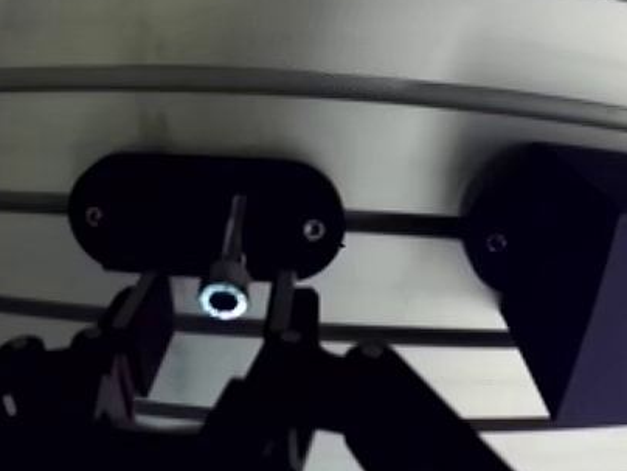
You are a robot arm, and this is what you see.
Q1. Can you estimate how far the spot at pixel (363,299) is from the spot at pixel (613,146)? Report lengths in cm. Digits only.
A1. 11.7

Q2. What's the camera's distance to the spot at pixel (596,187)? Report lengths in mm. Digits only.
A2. 164

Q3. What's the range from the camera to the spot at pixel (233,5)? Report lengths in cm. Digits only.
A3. 19.1

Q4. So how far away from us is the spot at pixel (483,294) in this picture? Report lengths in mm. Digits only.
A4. 236

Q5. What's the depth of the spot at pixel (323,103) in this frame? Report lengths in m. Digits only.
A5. 0.205

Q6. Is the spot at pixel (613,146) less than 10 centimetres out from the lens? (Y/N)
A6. N

